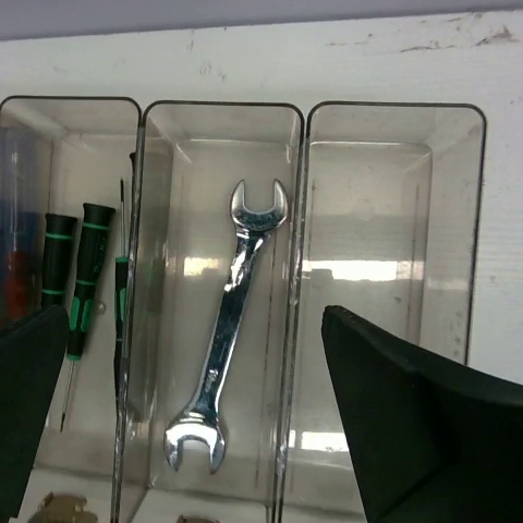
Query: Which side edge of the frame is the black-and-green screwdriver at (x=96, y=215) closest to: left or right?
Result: Left.
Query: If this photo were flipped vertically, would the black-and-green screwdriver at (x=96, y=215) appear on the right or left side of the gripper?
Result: Left.
